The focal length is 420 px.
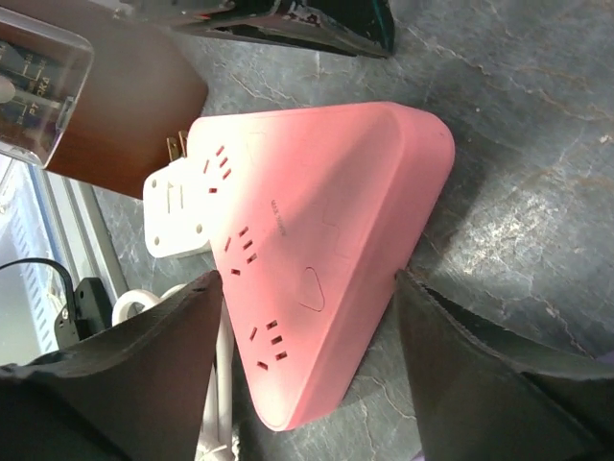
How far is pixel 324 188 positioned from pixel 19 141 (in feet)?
0.592

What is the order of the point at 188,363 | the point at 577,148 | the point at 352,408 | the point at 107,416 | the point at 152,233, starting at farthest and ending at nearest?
the point at 152,233
the point at 352,408
the point at 577,148
the point at 188,363
the point at 107,416

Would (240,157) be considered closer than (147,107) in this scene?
Yes

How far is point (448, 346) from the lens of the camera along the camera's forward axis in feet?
0.296

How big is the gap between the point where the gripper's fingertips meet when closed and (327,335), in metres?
0.021

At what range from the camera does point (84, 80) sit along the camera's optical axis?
21.5 centimetres

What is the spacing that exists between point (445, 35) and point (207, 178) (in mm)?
126

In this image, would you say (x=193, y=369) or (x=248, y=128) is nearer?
(x=193, y=369)

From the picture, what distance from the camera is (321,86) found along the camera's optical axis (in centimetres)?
20.3

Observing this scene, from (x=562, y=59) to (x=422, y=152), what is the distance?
0.203 ft

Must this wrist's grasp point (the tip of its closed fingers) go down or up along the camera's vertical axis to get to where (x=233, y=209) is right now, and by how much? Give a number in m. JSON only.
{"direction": "up", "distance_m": 0.027}

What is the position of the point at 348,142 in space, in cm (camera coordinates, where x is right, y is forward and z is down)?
(1.5, 14.4, -3.0)

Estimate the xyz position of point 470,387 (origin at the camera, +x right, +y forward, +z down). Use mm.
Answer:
(31, 78, 30)

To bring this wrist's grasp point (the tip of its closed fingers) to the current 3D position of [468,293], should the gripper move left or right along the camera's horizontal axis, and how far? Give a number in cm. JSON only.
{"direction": "right", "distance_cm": 6.0}

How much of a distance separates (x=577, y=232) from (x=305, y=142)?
9.9cm

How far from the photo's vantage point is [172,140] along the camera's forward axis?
0.848 ft

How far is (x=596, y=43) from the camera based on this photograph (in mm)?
135

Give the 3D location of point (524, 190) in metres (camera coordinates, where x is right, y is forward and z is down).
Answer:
(0.077, 0.145, -0.014)

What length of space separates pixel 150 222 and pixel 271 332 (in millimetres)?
128

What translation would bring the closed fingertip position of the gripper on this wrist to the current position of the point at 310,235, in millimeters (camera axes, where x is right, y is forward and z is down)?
(1, 6, -16)

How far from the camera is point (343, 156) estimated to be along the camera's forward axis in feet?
0.476

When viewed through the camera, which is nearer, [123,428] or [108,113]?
[123,428]

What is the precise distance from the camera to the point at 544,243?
140 mm

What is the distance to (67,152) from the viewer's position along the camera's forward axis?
23.5 centimetres

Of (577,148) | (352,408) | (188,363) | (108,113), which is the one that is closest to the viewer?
(188,363)

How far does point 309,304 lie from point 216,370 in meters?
0.084

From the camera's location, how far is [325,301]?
14.9 centimetres
